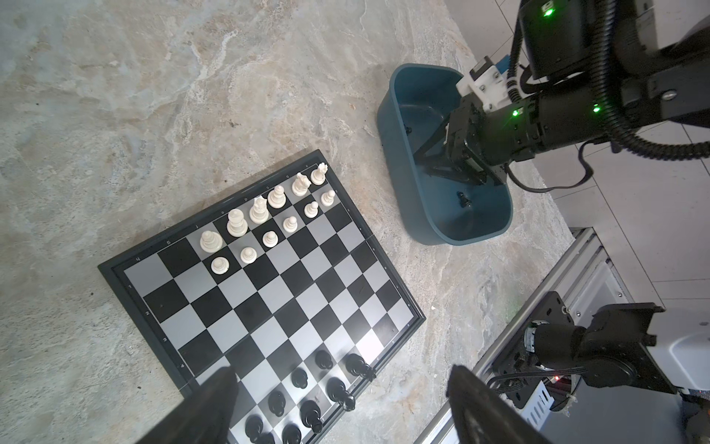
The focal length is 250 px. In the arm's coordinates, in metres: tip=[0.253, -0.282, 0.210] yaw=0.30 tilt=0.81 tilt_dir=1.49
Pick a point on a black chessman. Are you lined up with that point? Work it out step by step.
Black chessman: pixel (356, 364)
Where the gripper would land if lowered straight down: (276, 336)
Offset right in the picture ≈ 0.088 m
Offset up in the picture ≈ -0.031 m
Picture right, in the arm's axes = (cos(yaw), sin(yaw)) = (cos(0.30), sin(0.30)) = (0.955, 0.296)
Picture up, in the arm's axes = (-sin(yaw), cos(yaw)) = (-0.296, 0.955)
Move = offset right × picture right + offset up × picture up = 0.088 × (0.955, 0.296) + (-0.031) × (-0.296, 0.955) = (0.093, -0.004) m
New position = tip + move = (0.253, -0.282) + (0.093, -0.004) = (0.346, -0.286) m
Length of the move = √(0.093² + (-0.004)²) = 0.093 m
Lined up (within 0.02 m)? 0.093 ≥ 0.02, so no
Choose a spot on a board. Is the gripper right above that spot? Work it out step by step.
Board: pixel (321, 293)
Where the gripper would land if lowered straight down: (276, 336)
Offset right in the picture ≈ 0.047 m
Offset up in the picture ≈ 0.041 m
Picture right, in the arm's axes = (cos(yaw), sin(yaw)) = (cos(0.30), sin(0.30)) = (0.955, 0.296)
Picture up, in the arm's axes = (-sin(yaw), cos(yaw)) = (-0.296, 0.955)
Move = offset right × picture right + offset up × picture up = 0.047 × (0.955, 0.296) + 0.041 × (-0.296, 0.955) = (0.033, 0.053) m
New position = tip + move = (0.253, -0.282) + (0.033, 0.053) = (0.286, -0.229) m
Length of the move = √(0.033² + 0.053²) = 0.062 m
Lined up (within 0.02 m)? 0.062 ≥ 0.02, so no
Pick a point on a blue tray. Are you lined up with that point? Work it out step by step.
Blue tray: pixel (422, 96)
Where the gripper would land if lowered straight down: (276, 336)
Offset right in the picture ≈ 0.214 m
Offset up in the picture ≈ 0.342 m
Picture right, in the arm's axes = (cos(yaw), sin(yaw)) = (cos(0.30), sin(0.30)) = (0.955, 0.296)
Picture up, in the arm's axes = (-sin(yaw), cos(yaw)) = (-0.296, 0.955)
Move = offset right × picture right + offset up × picture up = 0.214 × (0.955, 0.296) + 0.342 × (-0.296, 0.955) = (0.103, 0.390) m
New position = tip + move = (0.253, -0.282) + (0.103, 0.390) = (0.356, 0.108) m
Length of the move = √(0.103² + 0.390²) = 0.403 m
Lined up (within 0.02 m)? 0.403 ≥ 0.02, so no
